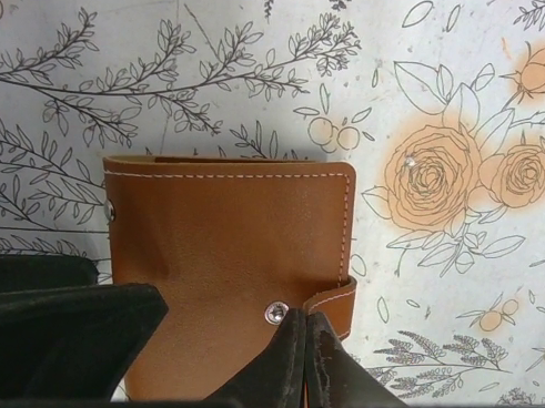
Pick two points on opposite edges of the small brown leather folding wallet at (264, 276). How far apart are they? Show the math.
Physical size ≈ 7.9 cm
Edge pixels: (113, 278), (349, 276)
Size in the image = sqrt((349 - 113)^2 + (278 - 276)^2) = 236 px
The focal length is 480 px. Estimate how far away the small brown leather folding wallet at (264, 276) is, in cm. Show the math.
Depth = focal length * physical size / size in the image = 480 * 7.9 / 236 = 16.1 cm
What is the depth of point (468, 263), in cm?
20.4
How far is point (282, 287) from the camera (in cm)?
16.5
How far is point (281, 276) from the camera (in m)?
0.163
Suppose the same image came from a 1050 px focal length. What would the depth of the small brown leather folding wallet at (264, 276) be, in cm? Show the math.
Depth = focal length * physical size / size in the image = 1050 * 7.9 / 236 = 35.1 cm
